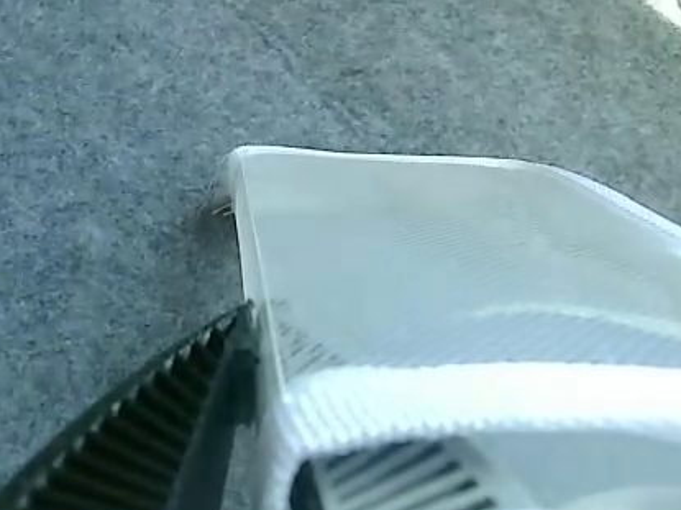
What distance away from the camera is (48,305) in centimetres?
27.3

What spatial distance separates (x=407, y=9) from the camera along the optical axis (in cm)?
33.7

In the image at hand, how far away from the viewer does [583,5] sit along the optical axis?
35.0cm

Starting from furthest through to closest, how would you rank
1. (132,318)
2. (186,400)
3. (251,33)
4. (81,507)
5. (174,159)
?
(251,33) > (174,159) > (132,318) > (186,400) > (81,507)

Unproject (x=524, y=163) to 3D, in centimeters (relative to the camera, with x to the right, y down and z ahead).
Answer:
(7.4, -3.8, 30.7)

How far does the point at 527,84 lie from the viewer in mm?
331

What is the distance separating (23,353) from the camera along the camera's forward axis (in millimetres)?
266

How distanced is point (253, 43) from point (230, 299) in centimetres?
11.8

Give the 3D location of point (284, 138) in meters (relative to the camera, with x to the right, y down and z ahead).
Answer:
(-0.023, -0.049, 0.307)

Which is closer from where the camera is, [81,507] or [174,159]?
[81,507]

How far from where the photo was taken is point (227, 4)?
0.33 meters

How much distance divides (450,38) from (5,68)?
0.20m

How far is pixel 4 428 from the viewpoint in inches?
10.11

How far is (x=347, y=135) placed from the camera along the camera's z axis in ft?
1.02

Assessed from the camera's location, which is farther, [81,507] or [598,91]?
[598,91]

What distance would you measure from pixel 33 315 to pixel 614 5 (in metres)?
0.29

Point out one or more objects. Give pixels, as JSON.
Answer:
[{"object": "pouch", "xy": [455, 271]}]
